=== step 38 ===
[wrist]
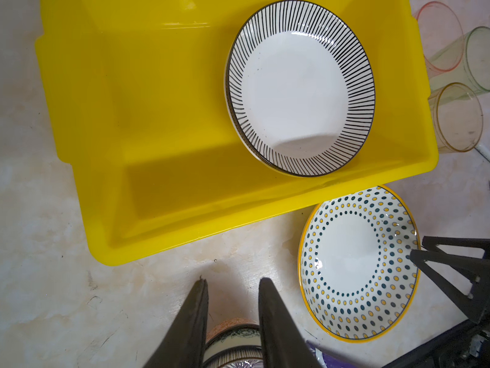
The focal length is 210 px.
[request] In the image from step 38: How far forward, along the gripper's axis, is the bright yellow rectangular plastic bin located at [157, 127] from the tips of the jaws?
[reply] Around 19cm.
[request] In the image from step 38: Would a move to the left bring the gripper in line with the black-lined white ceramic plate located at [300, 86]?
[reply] Nope.
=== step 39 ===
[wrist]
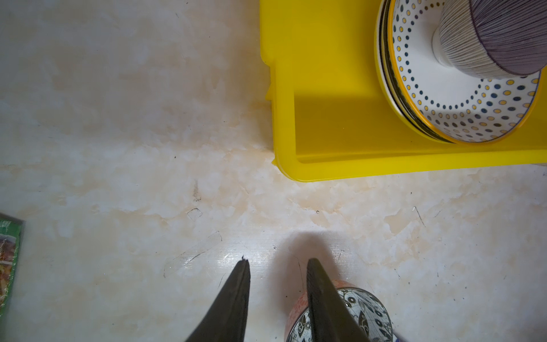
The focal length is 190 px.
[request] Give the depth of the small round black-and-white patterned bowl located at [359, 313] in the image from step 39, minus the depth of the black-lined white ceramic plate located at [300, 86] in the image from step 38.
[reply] -7cm.
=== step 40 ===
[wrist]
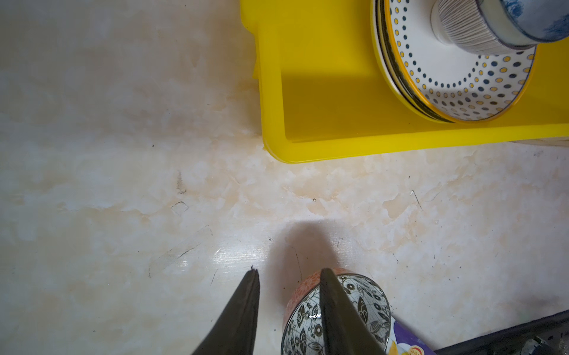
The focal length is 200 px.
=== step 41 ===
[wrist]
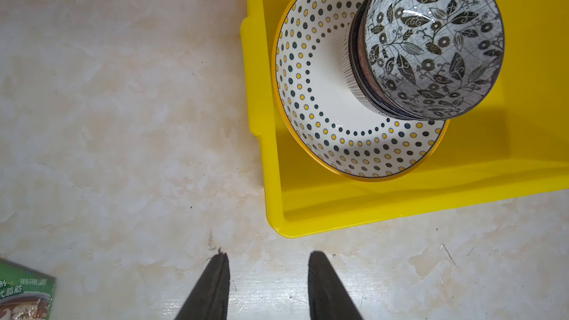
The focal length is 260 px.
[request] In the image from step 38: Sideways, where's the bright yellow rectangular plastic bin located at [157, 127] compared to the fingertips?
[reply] 9cm left.
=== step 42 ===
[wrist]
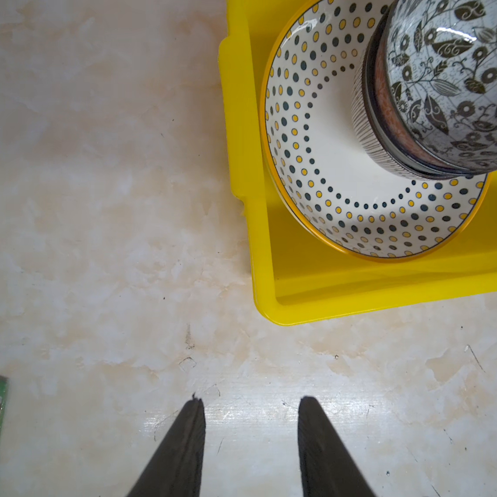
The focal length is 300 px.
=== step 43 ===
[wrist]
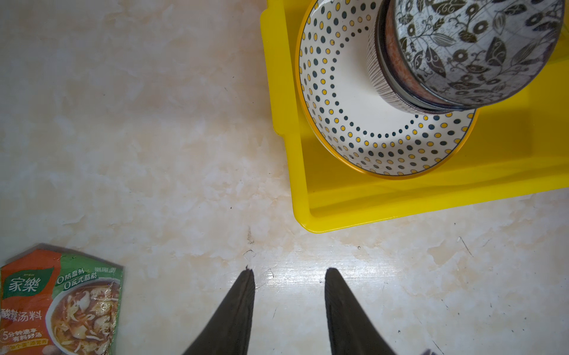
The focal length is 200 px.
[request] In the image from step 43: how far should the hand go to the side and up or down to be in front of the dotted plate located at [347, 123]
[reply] 7cm right, 3cm up.
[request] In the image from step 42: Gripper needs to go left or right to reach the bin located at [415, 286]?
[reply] Right.
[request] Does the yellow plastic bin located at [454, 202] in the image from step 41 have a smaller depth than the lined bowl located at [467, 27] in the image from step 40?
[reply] Nope.
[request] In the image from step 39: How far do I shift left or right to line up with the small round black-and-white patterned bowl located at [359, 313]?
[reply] 10cm right.
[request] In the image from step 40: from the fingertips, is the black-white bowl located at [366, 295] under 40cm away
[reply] Yep.
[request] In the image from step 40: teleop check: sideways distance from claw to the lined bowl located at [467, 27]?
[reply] 16cm right.
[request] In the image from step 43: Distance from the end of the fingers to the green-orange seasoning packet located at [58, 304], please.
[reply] Around 30cm.
